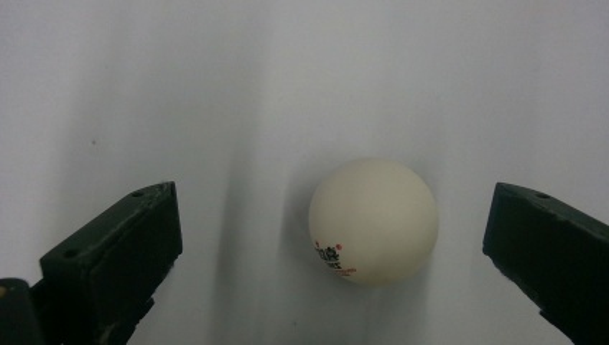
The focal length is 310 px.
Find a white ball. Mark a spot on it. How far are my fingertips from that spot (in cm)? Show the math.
Where the fingertips would meet: pixel (331, 193), depth ≈ 11.4 cm
White ball: pixel (372, 212), depth ≈ 8.5 cm
Forward = object depth - fingertip depth = 8.5 - 11.4 = -2.9 cm
Right of the fingertips ≈ 0.9 cm
Down from the fingertips ≈ 0.3 cm
Straight-line distance = sqrt(forward^2 + right^2 + down^2) = sqrt((-2.9)^2 + 0.9^2 + 0.3^2) = 3.1 cm
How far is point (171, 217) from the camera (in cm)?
7.8
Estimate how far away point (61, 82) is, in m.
0.129
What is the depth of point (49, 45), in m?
0.130
